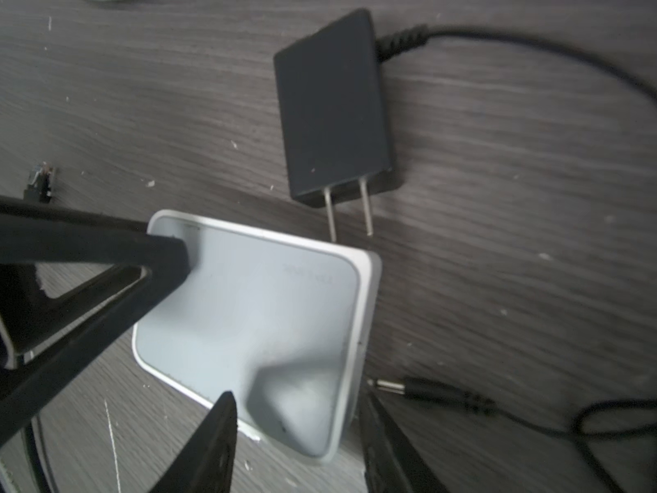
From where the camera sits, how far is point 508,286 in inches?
3.71

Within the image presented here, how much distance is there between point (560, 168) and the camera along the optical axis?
0.091 metres

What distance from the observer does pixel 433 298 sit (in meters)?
0.101

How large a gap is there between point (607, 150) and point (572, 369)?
5.9 centimetres

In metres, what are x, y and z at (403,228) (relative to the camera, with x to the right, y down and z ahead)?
(0.027, -0.006, 0.105)

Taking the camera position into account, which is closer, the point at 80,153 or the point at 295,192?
the point at 295,192

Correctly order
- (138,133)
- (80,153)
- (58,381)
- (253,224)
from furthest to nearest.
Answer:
1. (80,153)
2. (138,133)
3. (253,224)
4. (58,381)

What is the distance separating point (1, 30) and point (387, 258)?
15.43 inches

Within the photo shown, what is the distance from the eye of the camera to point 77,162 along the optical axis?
0.580 ft

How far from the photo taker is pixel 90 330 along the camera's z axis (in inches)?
3.19

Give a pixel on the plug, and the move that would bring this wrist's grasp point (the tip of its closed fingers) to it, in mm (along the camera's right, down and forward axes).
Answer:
(390, 387), offset (34, -3, 11)

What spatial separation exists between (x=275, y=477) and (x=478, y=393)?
91 mm

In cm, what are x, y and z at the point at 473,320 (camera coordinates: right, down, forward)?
(4.7, 2.3, 9.7)

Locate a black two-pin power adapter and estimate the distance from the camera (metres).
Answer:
[334,111], 0.088 metres

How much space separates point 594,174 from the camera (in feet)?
0.291

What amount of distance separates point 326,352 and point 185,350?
6.3cm

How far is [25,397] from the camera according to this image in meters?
0.069

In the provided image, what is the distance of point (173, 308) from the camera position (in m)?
0.112

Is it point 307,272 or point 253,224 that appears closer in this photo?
point 307,272
